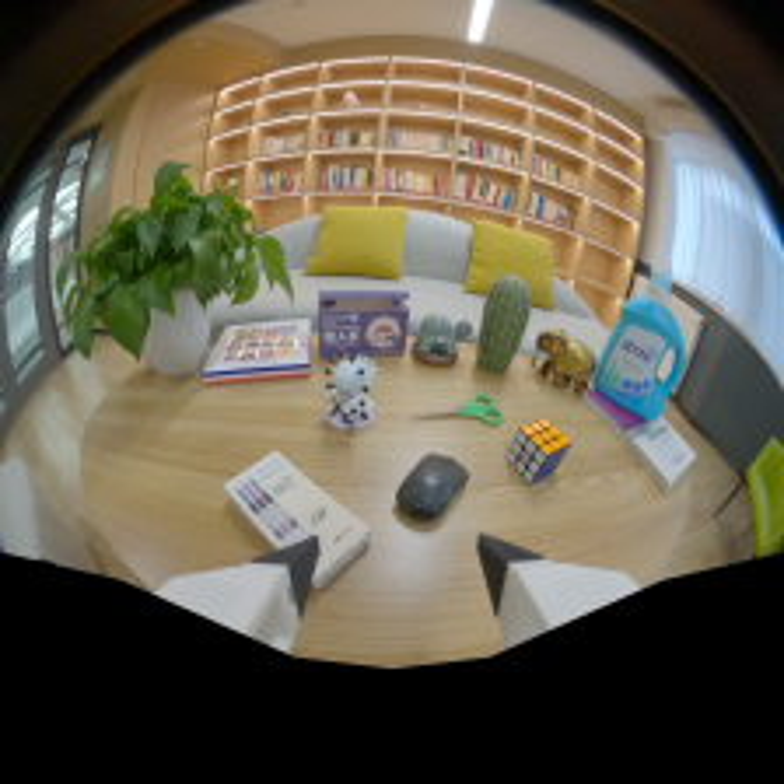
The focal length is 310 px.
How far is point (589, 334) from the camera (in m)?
1.04
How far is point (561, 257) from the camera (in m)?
2.24
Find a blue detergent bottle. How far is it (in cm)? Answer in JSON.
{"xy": [638, 355], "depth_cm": 40.6}
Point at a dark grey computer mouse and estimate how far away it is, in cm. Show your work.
Location: (432, 488)
Edge pixels: (408, 472), (450, 504)
Span in pixels = √((450 − 408)² + (504 − 472)²) = 53 px
True span ≈ 5.4 cm
Depth = focal length × true span ÷ span in pixels = 310 × 5.4 ÷ 53 = 31.6 cm
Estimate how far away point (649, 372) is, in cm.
39.5
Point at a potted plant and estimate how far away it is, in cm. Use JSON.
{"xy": [166, 271], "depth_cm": 30.0}
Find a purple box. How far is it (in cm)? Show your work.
Location: (362, 327)
Edge pixels: (320, 327), (407, 327)
Span in pixels = 407 − 320 = 87 px
True span ≈ 15.6 cm
Depth = focal length × true span ÷ span in pixels = 310 × 15.6 ÷ 87 = 55.6 cm
